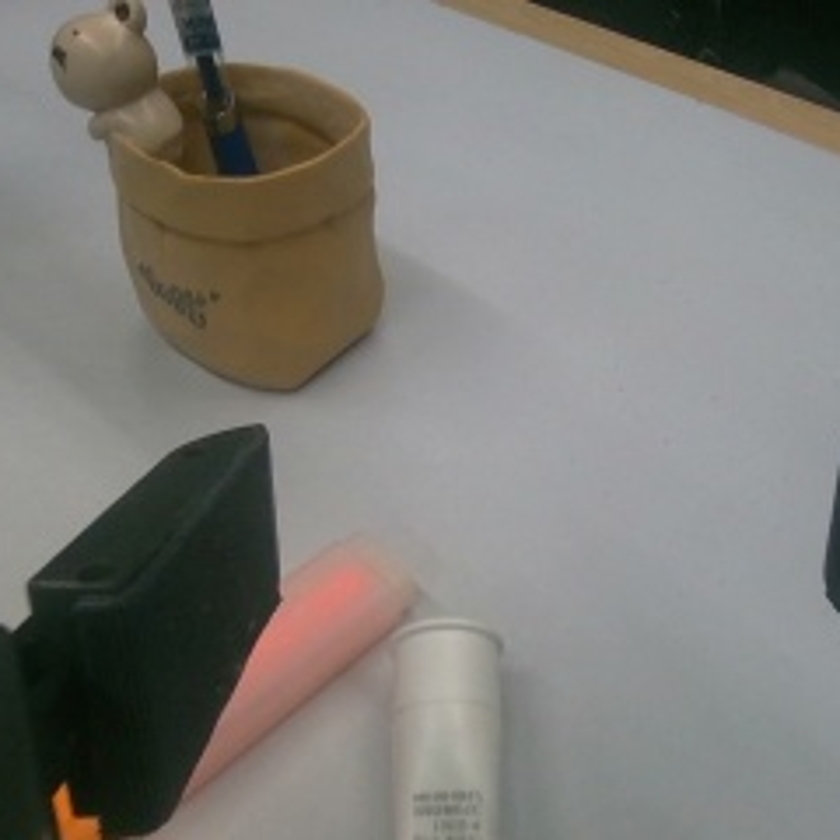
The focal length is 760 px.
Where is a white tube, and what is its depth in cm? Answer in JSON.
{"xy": [449, 719], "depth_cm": 15.6}
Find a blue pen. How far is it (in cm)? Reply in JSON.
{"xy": [201, 43], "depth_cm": 22.3}
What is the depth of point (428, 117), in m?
0.40
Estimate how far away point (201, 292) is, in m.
0.23
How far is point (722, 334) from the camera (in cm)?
28.3
